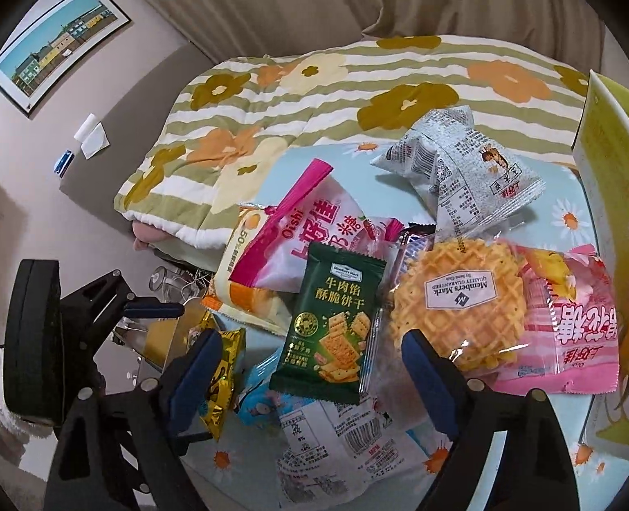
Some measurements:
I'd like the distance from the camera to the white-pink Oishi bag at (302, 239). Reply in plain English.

18 cm.

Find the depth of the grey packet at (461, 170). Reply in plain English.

Roughly 16 cm from the viewpoint.

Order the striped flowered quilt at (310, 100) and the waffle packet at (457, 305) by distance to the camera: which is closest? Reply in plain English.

Going with the waffle packet.

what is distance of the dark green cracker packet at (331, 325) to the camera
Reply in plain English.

It's roughly 15 cm from the lens.

